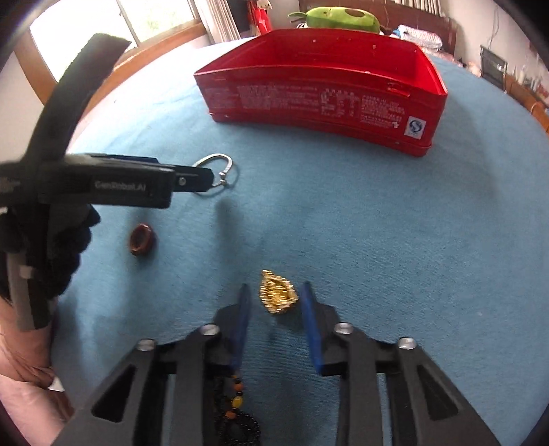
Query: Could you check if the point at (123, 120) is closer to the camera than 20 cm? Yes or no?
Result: No.
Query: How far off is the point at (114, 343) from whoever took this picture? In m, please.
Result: The camera is 0.123 m from the point at (114, 343).
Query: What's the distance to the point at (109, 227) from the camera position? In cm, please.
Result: It's roughly 18.6 cm from the lens.
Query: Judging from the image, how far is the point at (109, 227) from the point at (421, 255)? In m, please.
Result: Estimated: 0.291 m.
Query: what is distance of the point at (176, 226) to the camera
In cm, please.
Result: 16.5 cm, roughly.
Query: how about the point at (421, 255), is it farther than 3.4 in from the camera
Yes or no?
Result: Yes.
